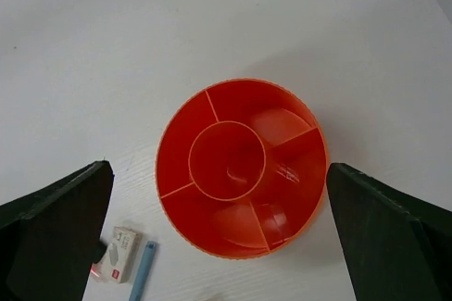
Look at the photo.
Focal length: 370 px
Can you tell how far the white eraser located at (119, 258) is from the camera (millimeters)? 400 millimeters
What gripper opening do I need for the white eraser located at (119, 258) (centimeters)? 3.2 centimeters
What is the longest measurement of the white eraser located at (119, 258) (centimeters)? 5.7 centimeters
